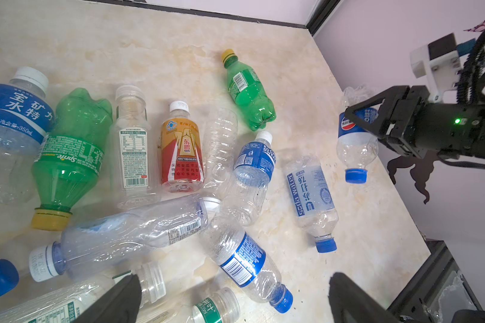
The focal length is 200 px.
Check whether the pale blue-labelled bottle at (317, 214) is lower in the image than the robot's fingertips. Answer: No.
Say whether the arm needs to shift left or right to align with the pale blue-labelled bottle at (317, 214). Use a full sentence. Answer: To grasp the pale blue-labelled bottle at (317, 214), the jaws have to slide right.
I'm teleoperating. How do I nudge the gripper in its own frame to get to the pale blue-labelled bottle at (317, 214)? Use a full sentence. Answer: The gripper should go 5.8 inches right, 5.1 inches down and 8.5 inches forward.
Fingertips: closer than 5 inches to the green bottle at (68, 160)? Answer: no
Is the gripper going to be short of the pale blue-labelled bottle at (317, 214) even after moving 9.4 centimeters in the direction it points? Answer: yes
